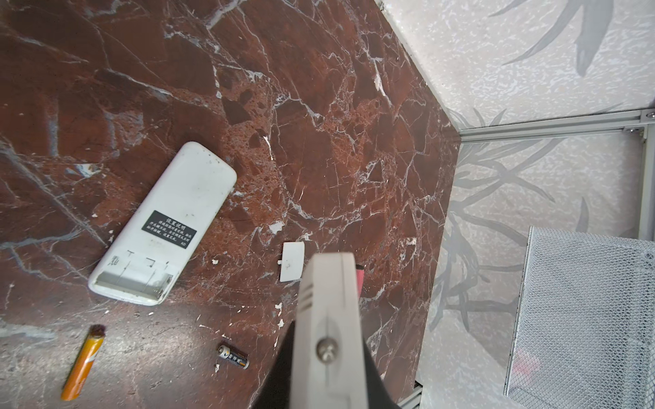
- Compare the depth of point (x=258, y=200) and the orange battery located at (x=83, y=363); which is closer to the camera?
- the orange battery located at (x=83, y=363)
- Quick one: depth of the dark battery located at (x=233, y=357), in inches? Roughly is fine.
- 10 inches
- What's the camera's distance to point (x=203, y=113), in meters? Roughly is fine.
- 0.22 meters
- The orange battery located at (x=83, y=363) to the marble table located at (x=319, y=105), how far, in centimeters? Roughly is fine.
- 33 centimeters
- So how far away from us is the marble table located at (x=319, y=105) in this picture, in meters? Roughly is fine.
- 0.32 meters
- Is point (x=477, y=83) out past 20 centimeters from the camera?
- yes
